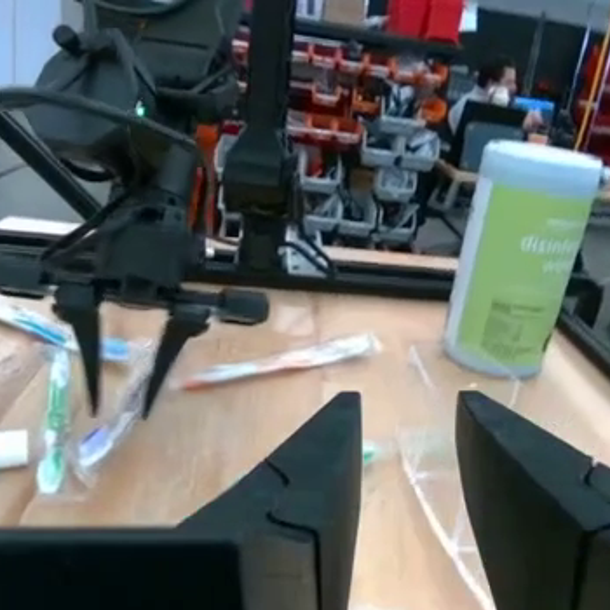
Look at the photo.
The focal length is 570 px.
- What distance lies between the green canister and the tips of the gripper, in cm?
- 42.7 cm.
